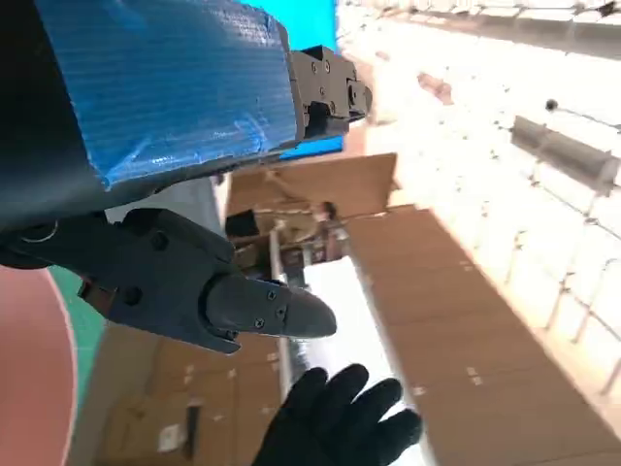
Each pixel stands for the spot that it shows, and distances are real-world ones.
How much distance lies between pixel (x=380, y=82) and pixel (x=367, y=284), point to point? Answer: 3.31 m.
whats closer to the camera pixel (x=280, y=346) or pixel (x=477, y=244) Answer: Pixel (x=280, y=346).
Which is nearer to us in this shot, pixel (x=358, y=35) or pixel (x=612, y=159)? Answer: Pixel (x=612, y=159).
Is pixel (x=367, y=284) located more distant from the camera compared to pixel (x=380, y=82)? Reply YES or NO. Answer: NO.
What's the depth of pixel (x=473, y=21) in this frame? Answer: 3.30 m.
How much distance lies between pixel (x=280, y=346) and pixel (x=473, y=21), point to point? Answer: 3.17 m.
